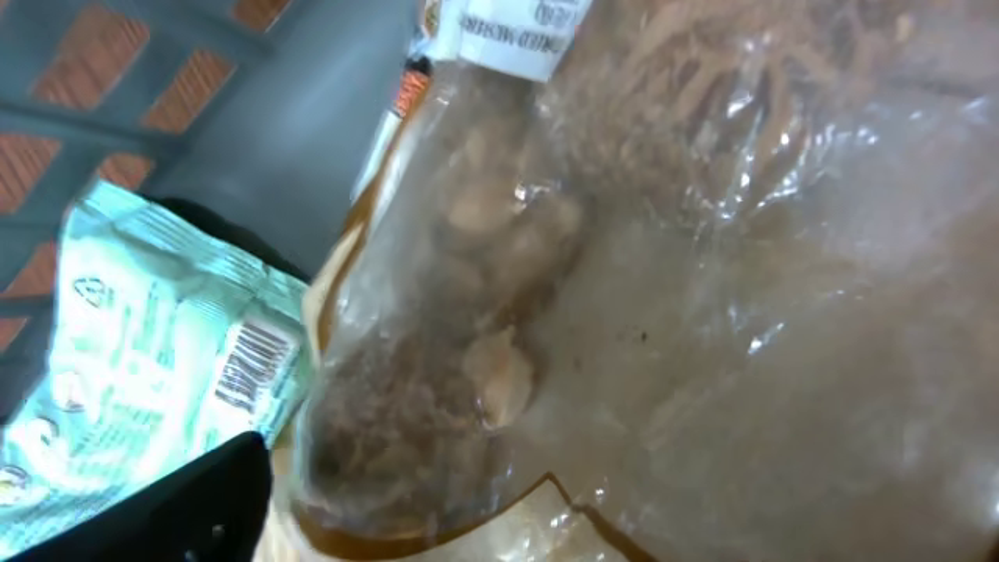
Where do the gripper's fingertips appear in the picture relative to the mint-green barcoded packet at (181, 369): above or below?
Below.
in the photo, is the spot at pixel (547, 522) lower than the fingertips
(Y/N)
Y.
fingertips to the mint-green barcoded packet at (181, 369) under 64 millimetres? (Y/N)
N.
